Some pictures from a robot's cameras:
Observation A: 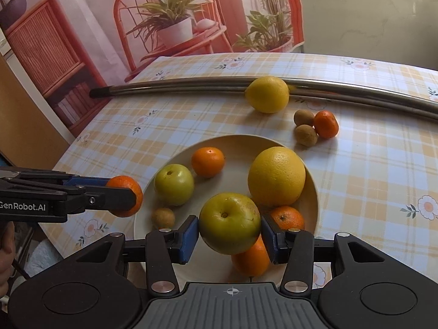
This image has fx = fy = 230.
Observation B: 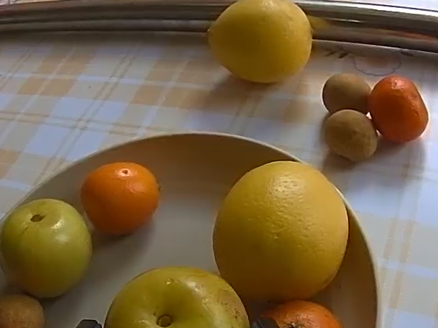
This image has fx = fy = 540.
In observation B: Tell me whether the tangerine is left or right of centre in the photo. left
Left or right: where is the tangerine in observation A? right
